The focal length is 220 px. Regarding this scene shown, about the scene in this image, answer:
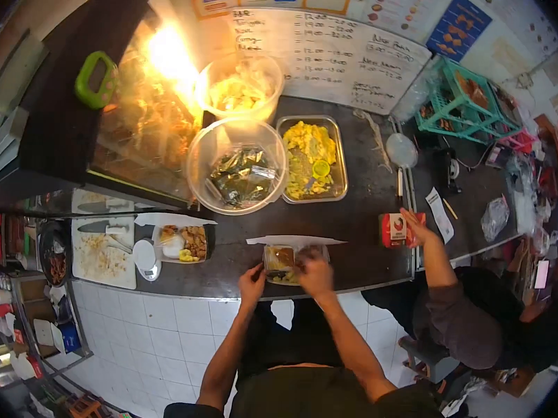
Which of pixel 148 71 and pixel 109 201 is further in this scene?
pixel 109 201

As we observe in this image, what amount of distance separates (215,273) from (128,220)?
0.397 meters

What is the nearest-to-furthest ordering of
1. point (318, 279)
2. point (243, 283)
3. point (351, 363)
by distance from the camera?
point (351, 363) < point (318, 279) < point (243, 283)

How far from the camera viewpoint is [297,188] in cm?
69.2

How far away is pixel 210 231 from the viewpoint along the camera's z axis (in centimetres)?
68.7

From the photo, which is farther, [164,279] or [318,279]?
[164,279]

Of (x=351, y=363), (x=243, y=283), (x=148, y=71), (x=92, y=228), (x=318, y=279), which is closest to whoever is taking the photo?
(x=148, y=71)

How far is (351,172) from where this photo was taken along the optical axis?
2.377 ft

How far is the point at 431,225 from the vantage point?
0.705m

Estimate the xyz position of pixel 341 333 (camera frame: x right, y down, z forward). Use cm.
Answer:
(14.4, 28.3, 41.7)

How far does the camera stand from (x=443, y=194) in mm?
712

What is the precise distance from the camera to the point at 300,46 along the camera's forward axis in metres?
0.497

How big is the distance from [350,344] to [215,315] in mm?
1248

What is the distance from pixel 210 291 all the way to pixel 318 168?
0.557 m

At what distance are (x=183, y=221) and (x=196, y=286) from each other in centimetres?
23.0

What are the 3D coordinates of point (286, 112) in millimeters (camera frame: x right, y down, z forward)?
(31, -380, 783)

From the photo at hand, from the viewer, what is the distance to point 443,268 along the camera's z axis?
0.423 m

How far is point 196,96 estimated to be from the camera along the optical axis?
1.785ft

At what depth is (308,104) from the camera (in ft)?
2.462

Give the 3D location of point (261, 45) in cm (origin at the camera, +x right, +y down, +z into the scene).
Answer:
(-4.8, -49.1, 50.8)

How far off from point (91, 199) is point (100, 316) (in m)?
1.438

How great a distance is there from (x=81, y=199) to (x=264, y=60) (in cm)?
91.0
